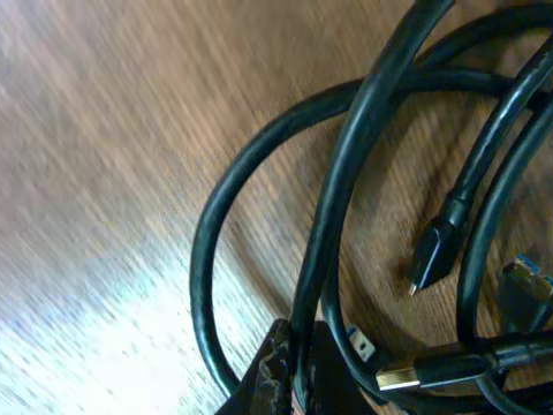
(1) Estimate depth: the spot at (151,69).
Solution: 9.7 cm.
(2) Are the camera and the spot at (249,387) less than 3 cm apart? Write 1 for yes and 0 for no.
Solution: 0
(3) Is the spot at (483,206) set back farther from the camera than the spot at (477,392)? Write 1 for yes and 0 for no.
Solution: 0
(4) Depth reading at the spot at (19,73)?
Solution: 9.8 cm.
